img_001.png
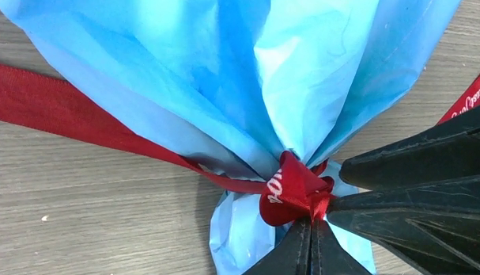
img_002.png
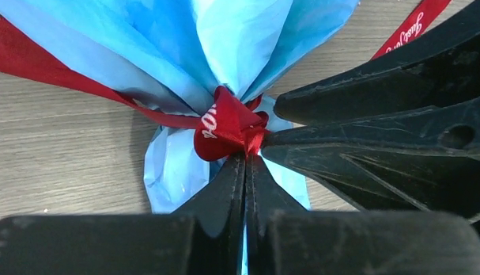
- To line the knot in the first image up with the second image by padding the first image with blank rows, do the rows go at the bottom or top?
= bottom
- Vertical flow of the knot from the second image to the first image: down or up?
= down
